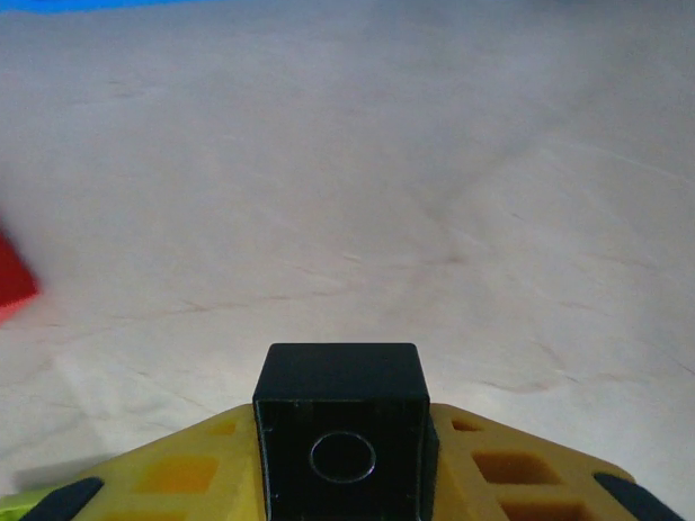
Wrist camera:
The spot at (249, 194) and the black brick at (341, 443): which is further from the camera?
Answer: the spot at (249, 194)
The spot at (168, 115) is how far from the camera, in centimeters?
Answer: roughly 15.2 cm
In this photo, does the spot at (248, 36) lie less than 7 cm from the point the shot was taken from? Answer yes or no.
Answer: no
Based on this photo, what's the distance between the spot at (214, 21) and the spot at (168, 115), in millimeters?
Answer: roughly 34 mm
